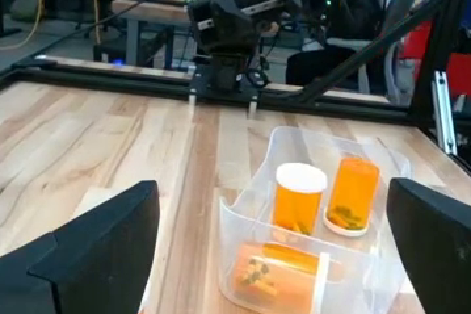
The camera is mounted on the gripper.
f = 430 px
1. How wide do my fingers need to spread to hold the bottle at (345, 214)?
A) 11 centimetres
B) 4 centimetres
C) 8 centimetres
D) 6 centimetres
B
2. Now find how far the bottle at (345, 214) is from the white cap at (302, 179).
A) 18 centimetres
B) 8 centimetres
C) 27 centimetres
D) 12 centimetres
B
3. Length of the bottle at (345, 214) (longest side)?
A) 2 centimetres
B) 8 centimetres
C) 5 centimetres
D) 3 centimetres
B
